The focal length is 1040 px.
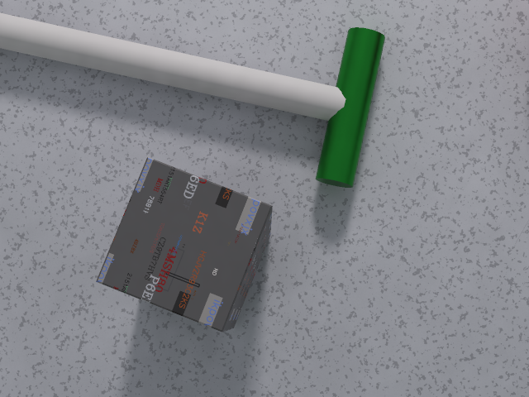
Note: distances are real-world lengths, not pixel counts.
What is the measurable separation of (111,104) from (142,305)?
146 millimetres

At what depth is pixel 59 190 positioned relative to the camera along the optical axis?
2.433 ft

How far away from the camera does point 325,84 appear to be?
2.398ft

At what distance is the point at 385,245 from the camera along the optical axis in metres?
0.737

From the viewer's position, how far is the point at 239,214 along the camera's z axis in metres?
0.540

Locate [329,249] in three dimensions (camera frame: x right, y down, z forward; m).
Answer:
(0.046, 0.036, 0.737)

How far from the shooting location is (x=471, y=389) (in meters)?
0.726

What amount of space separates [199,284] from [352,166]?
21.8cm

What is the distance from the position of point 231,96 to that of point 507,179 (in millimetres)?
206

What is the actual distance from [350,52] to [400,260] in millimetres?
151

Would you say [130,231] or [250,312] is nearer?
[130,231]

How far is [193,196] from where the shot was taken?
1.776 feet

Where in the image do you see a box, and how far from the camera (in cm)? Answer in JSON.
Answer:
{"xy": [188, 246], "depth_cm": 53.8}

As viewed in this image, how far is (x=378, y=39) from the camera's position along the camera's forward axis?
0.729 metres

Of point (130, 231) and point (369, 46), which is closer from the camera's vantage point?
point (130, 231)

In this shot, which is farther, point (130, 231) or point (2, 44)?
point (2, 44)

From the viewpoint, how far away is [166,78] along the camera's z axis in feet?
2.393

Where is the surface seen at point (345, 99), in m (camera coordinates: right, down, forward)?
(0.057, -0.069, 0.723)
